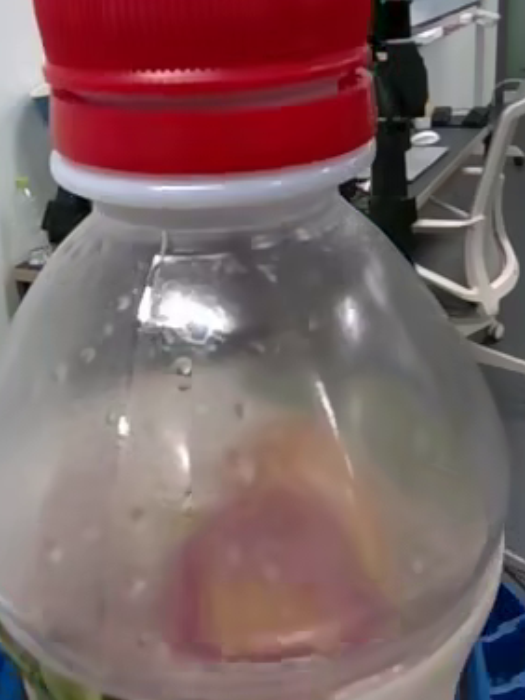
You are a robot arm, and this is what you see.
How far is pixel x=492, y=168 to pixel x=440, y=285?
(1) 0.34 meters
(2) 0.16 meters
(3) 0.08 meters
1
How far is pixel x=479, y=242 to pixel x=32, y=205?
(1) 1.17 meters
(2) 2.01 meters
1
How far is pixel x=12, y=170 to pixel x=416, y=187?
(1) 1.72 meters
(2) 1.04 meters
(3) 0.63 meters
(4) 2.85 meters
2
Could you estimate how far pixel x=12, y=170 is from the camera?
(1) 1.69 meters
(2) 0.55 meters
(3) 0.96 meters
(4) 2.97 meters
1
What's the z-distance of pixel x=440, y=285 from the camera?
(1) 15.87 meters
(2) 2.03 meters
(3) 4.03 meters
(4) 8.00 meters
2
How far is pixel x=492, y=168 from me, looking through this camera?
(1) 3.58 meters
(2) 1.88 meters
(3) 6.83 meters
2
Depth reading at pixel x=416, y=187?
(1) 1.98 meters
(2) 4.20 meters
1
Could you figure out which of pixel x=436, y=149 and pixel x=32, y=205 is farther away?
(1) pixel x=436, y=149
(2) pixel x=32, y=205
1
